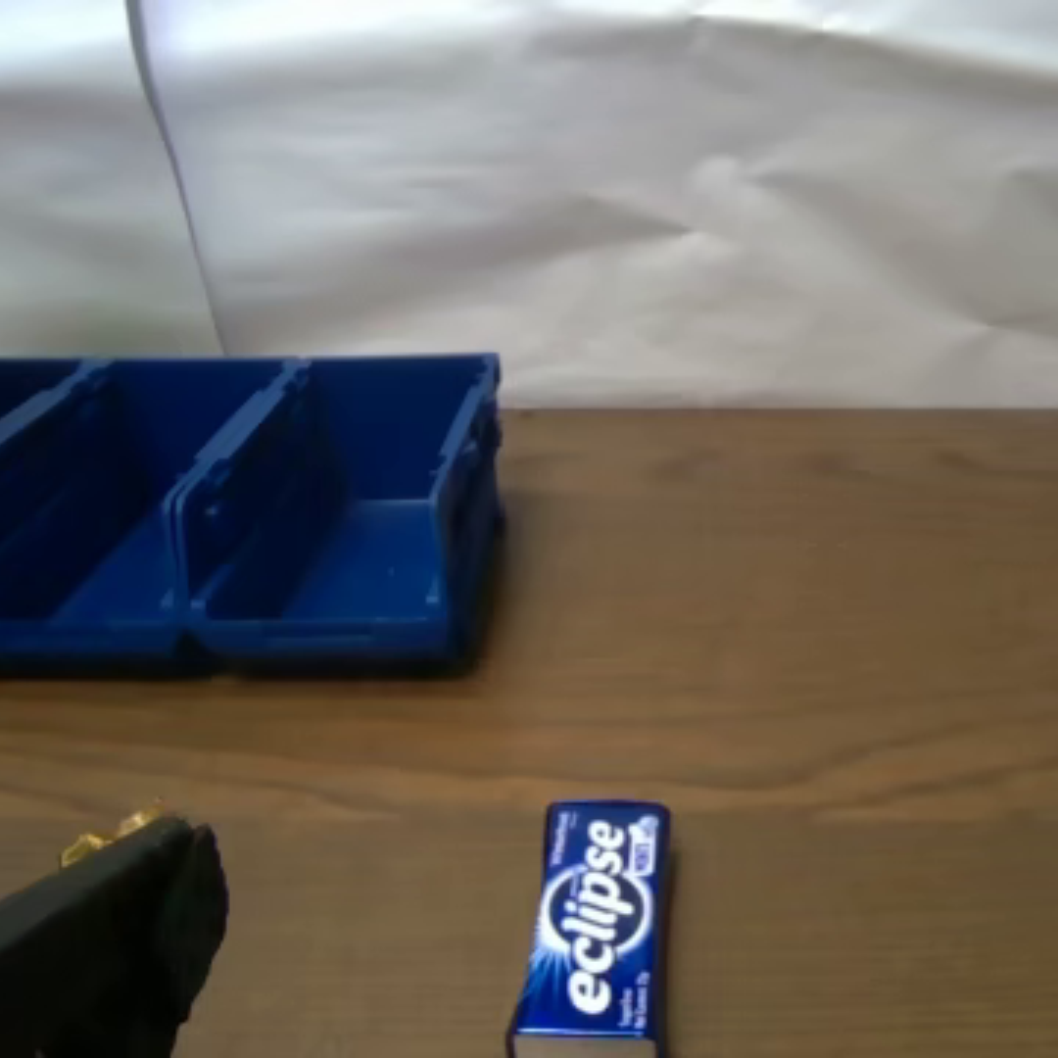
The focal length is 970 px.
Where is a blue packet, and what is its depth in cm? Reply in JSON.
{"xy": [595, 980], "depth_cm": 24.7}
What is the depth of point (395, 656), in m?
0.368
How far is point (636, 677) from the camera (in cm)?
38.9
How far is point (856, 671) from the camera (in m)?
0.390
